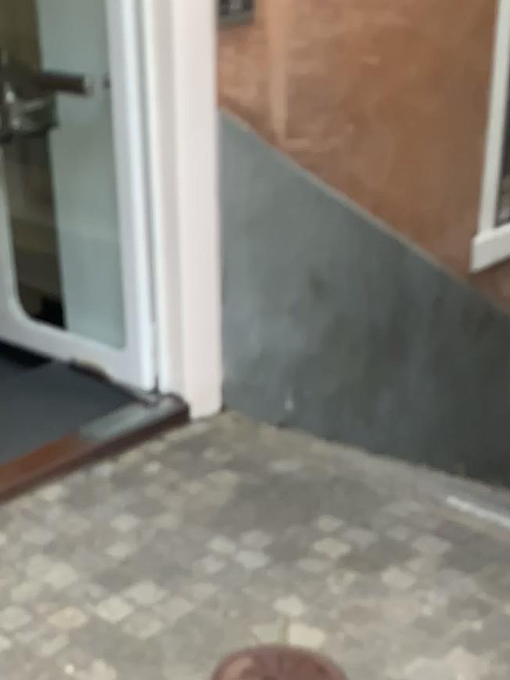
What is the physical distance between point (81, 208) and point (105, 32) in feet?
2.06

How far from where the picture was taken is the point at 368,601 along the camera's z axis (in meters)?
3.07

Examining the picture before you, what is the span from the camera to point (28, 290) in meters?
4.68

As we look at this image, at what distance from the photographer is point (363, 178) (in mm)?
4462

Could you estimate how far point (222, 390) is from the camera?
13.7ft

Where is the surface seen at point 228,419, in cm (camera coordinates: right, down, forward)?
(-9, 27, 414)

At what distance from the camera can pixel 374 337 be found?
4765 millimetres

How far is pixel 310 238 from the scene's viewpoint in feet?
14.1

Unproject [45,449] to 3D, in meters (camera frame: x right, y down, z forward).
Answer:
(-0.64, 0.33, 3.73)

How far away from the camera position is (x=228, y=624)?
2.95 metres

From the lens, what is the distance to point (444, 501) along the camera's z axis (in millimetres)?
3595

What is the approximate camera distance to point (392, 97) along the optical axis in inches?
177

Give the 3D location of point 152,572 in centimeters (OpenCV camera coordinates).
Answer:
(-27, 61, 318)
